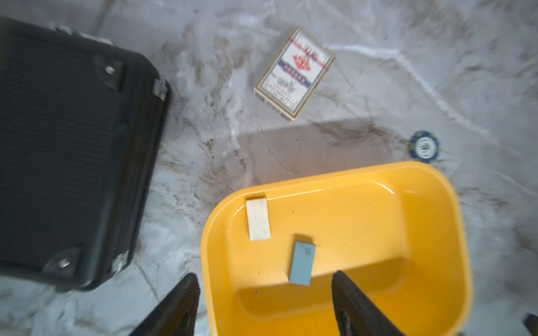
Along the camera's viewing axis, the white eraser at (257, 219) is 216 mm out.
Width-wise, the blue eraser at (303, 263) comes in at 26 mm.
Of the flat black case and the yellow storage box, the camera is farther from the yellow storage box.
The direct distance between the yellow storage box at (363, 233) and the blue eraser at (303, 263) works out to 83 mm.
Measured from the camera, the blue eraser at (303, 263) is 217 mm away.
